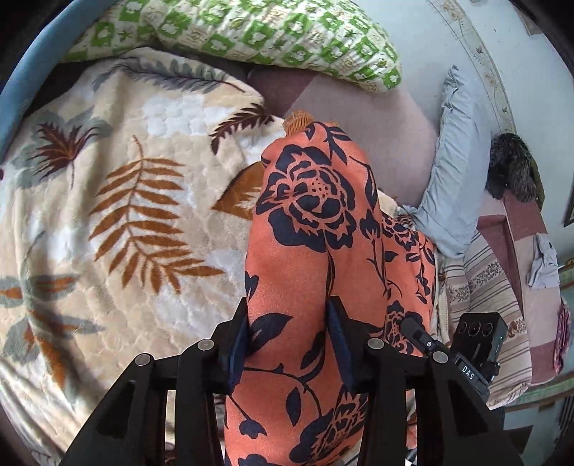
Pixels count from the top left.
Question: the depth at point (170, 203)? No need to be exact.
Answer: It's roughly 22 centimetres from the lens.

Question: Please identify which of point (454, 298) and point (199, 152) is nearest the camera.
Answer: I'd say point (199, 152).

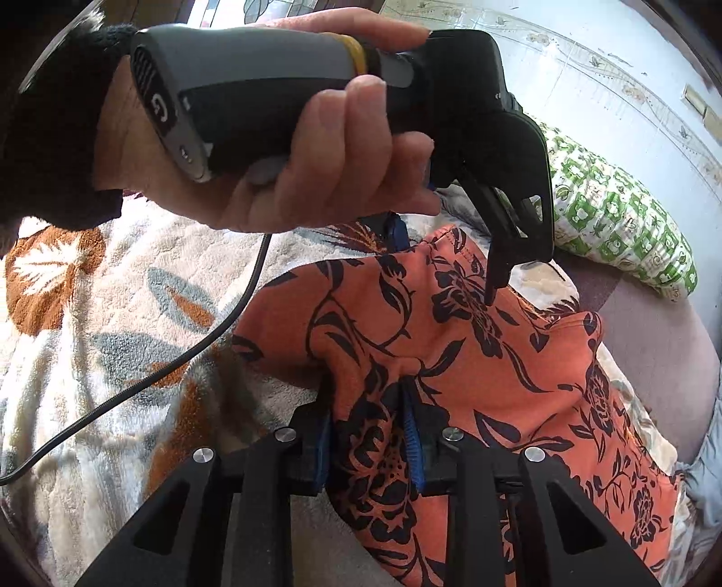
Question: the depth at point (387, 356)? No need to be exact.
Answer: It's roughly 12 centimetres from the lens.

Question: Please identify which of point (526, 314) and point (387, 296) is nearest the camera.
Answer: I'd say point (387, 296).

